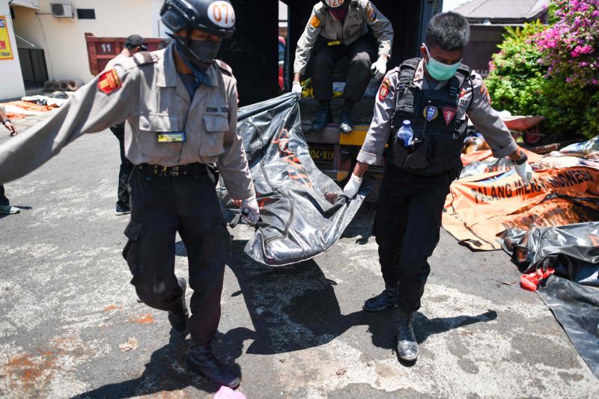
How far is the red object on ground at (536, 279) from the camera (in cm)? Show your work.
Opposite edges: (520, 284), (554, 272)
True size ≈ 29.7 cm
Size in pixels = sqrt((554 - 520)^2 + (284 - 272)^2) = 36 px
Focal length ≈ 440 px
Depth = focal length * true size / size in pixels = 440 * 29.7 / 36 = 363.0 cm
